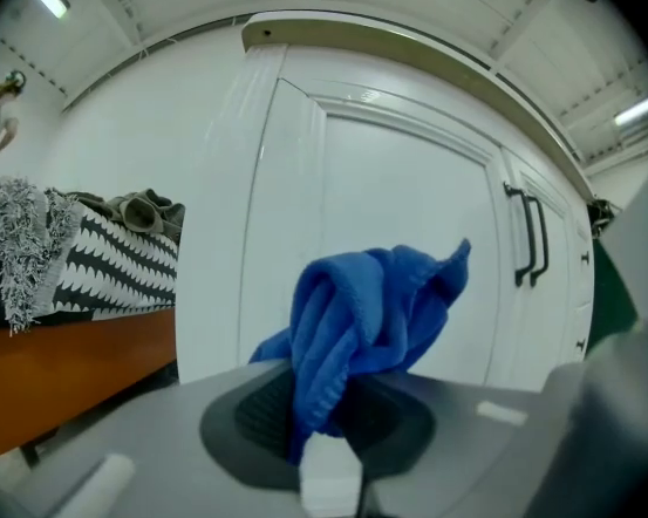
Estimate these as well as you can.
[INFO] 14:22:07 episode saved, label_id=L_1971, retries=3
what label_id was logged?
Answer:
L_1971
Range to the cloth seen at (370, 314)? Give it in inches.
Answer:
3.0 inches
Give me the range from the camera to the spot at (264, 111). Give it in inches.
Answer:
4.9 inches
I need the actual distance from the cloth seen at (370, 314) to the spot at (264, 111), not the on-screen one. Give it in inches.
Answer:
6.9 inches
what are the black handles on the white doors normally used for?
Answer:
They're for pulling the doors open and pushing them closed.
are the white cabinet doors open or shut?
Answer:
shut
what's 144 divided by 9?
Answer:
16
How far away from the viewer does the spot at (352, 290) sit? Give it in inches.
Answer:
3.0 inches
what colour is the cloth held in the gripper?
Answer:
The cloth in the gripper is blue.
